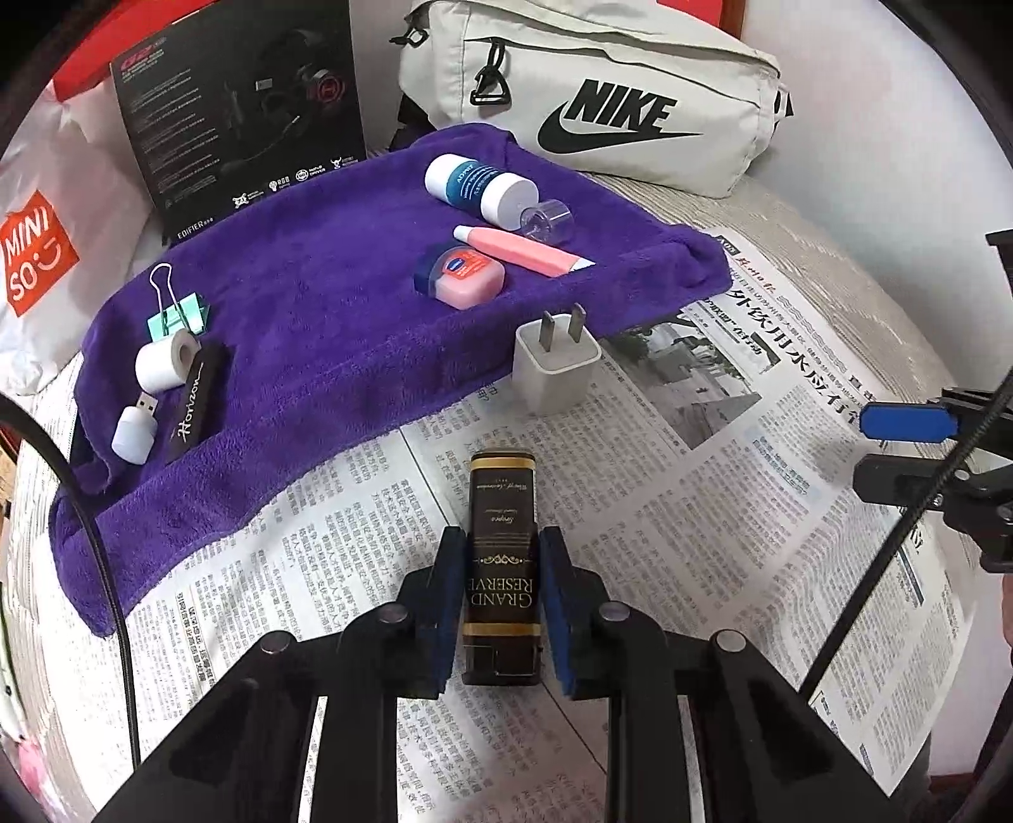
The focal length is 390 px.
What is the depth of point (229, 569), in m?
0.12
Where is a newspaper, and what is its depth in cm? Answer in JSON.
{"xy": [729, 482], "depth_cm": 13.9}
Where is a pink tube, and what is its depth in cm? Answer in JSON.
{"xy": [526, 252], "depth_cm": 18.7}
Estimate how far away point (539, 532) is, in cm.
13.0
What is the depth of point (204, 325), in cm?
17.5
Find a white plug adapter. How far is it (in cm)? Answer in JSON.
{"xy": [556, 366], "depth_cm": 13.3}
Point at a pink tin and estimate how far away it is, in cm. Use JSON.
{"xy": [461, 277], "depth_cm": 16.3}
